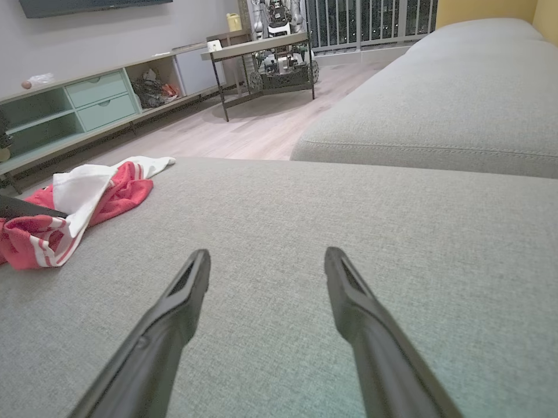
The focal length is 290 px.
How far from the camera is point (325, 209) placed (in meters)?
0.265

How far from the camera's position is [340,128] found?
0.567 meters

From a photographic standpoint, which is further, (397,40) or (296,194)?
(397,40)

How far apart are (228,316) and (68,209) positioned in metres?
0.254

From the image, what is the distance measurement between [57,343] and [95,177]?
20.8 centimetres

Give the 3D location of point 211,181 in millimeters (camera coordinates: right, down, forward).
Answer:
(-88, -36, 374)

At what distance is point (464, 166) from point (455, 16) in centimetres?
243.0

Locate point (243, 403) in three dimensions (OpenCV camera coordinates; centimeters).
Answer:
(-1.7, 9.5, 13.1)

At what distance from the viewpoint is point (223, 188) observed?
345 millimetres

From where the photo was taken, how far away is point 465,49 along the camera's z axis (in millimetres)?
968

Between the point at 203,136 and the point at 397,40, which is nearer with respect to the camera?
the point at 203,136

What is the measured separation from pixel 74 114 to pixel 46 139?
0.251 meters

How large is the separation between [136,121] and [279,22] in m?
1.548

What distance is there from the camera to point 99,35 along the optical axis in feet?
7.120

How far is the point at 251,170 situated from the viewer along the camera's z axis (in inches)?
15.45

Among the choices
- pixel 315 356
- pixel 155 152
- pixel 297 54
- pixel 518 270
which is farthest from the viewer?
pixel 297 54

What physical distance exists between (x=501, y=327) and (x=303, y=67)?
3.087m

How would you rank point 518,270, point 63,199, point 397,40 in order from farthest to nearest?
1. point 397,40
2. point 63,199
3. point 518,270

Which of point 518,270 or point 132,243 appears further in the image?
point 132,243

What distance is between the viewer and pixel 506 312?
0.150 metres

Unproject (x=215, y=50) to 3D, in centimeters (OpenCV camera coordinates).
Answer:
(-43.6, -109.2, 203.2)

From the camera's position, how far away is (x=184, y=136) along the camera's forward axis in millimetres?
2066

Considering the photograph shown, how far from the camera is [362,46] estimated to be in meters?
3.633
